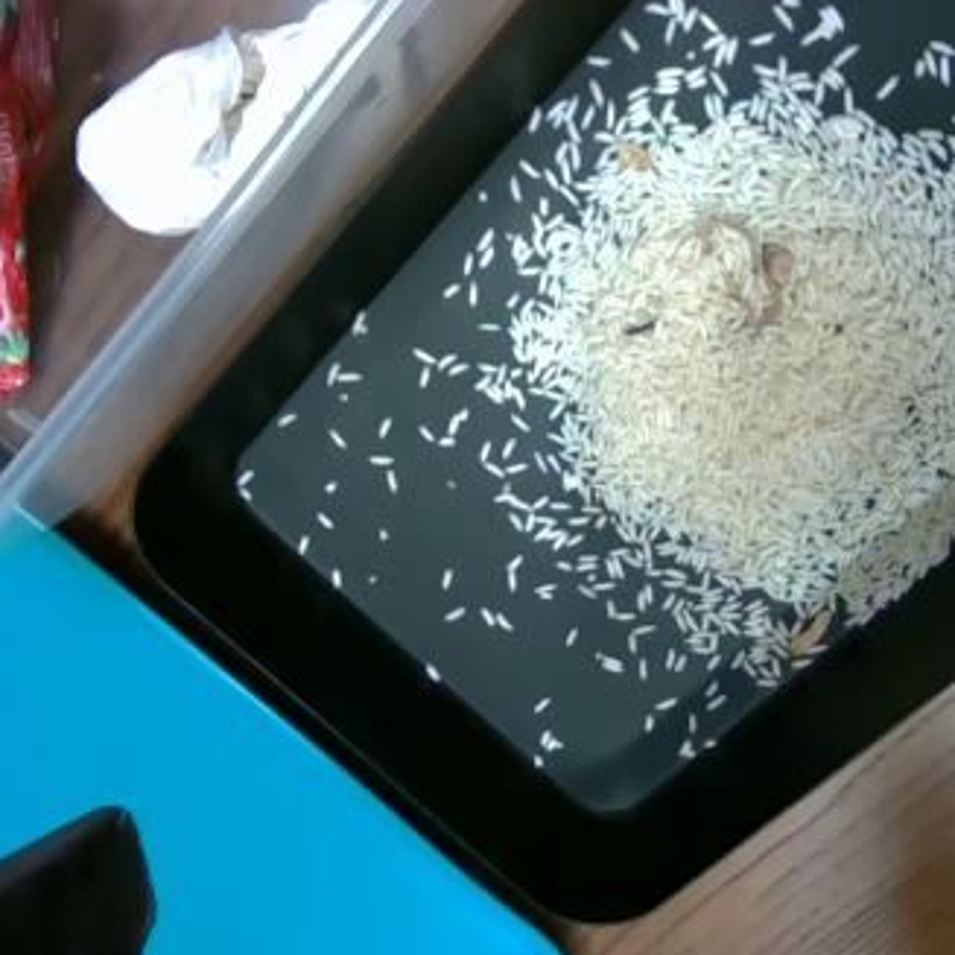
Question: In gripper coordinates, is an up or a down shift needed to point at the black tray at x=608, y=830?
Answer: Shift down.

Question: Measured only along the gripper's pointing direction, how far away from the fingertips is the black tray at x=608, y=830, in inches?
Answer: I'd say 6.5 in.

